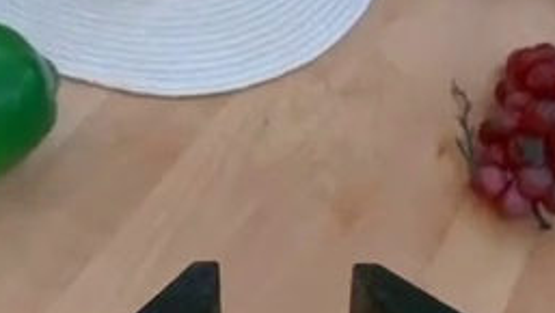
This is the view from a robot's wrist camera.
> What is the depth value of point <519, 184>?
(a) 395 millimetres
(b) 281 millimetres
a
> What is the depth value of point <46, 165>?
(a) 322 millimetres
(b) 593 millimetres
a
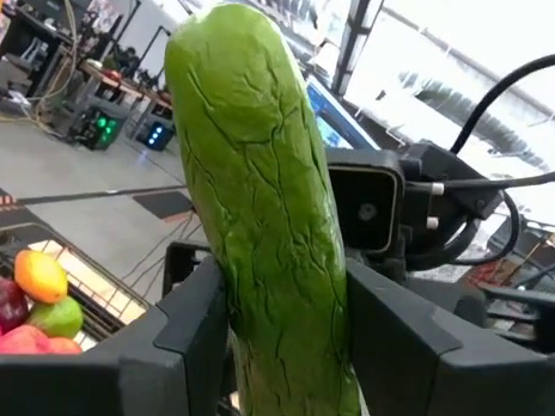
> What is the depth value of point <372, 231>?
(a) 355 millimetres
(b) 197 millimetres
b
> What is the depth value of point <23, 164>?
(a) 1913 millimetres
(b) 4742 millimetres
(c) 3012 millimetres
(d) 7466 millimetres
c
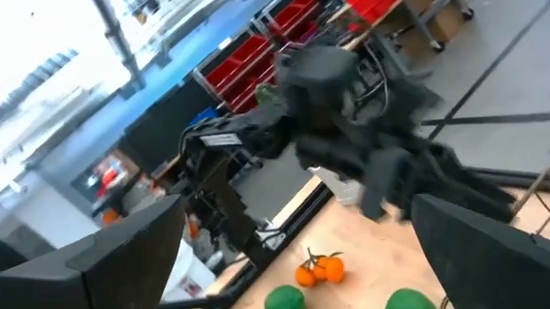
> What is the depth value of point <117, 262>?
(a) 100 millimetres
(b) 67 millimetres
b
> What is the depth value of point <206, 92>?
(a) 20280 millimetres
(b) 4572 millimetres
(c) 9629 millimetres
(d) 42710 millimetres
b
